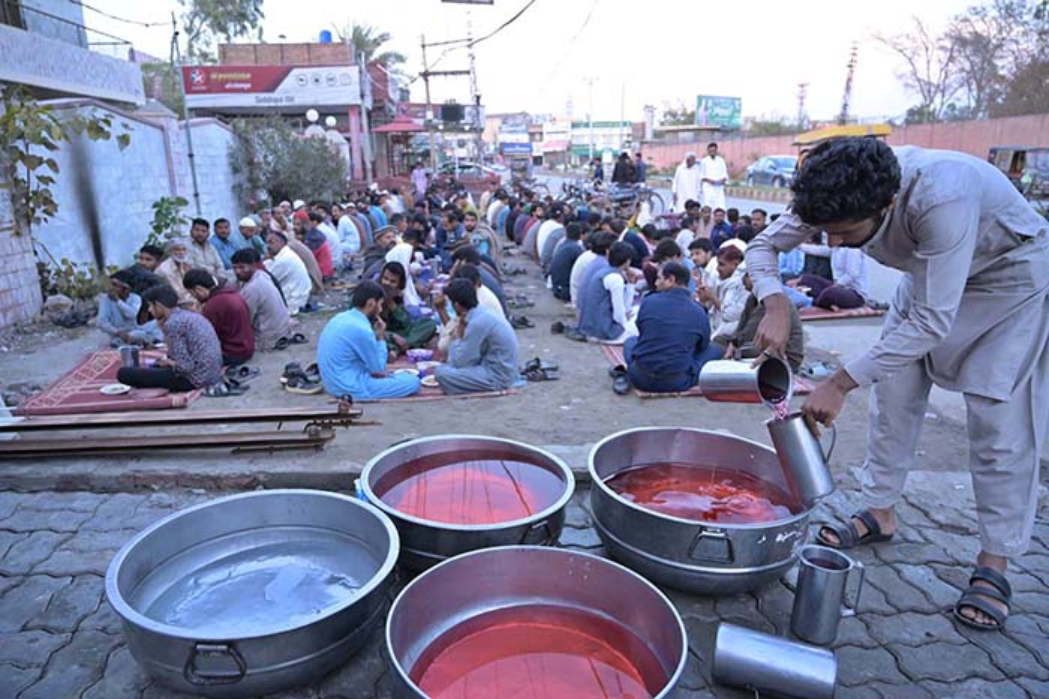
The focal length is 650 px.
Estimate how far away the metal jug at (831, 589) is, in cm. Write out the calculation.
Opposite edges: (834, 548), (813, 644)
Actual size ≈ 34.3 cm
Size in pixels = √((834 − 813)² + (644 − 548)²) = 98 px
Distance = focal length × actual size / size in pixels = 650 × 34.3 / 98 = 227.5 cm
